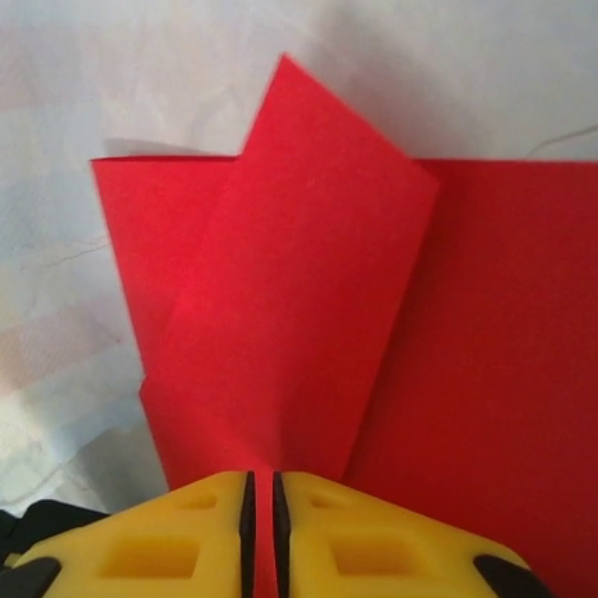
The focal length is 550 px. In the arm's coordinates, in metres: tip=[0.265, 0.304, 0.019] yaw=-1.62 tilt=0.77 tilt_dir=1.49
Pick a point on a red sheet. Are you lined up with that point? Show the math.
Red sheet: at (512, 346)
Going straight down, the gripper lands at: (271, 493)
Gap right in the image ≈ 0.031 m
Gap up in the image ≈ 0.040 m
Image right, in the arm's axes = (cos(yaw), sin(yaw)) = (cos(-1.62), sin(-1.62)) = (-0.049, -0.999)
Image up, in the arm's axes = (-sin(yaw), cos(yaw)) = (0.999, -0.049)
Move = gap right × image right + gap up × image up = 0.031 × (-0.049, -0.999) + 0.040 × (0.999, -0.049) = (0.038, -0.033) m
Goal = tip + move = (0.265, 0.304) + (0.038, -0.033) = (0.303, 0.271) m
Length of the move = √(0.038² + (-0.033)²) = 0.050 m
Lined up (within 0.02 m)? 0.050 ≥ 0.02, so no
